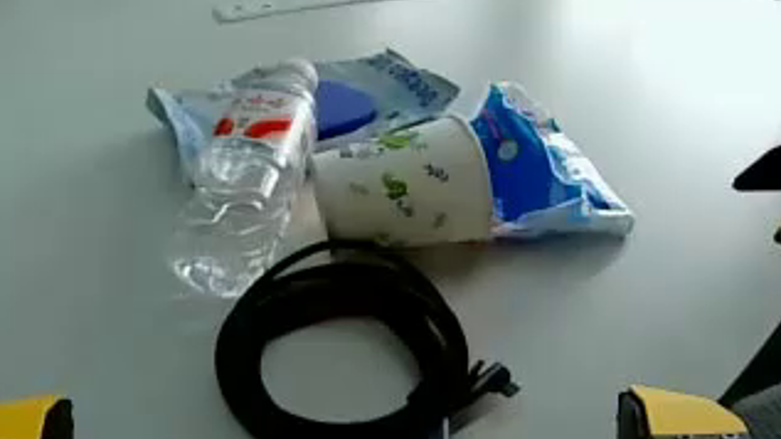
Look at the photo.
<question>In standard image pixel coordinates, would the check x(the paper cup near (410, 188)) < x(the bottle near (250, 166)) pass?</question>
<answer>No</answer>
<question>To keep a tool well away from the bottle near (250, 166), on which side of the paper cup near (410, 188) should it wait, right or left in the image?</question>
<answer>Right</answer>
